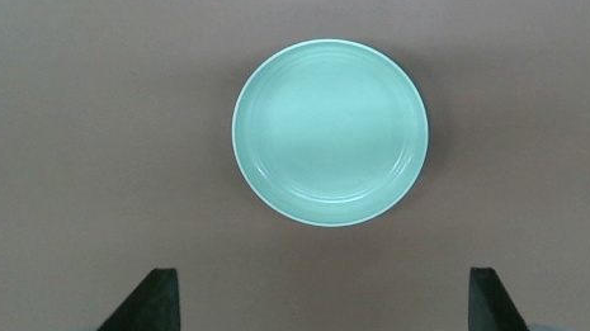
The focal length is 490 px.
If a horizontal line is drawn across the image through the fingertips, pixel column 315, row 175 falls above it.
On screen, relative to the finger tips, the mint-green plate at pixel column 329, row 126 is higher.
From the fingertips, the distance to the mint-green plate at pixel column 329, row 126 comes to 35 centimeters.
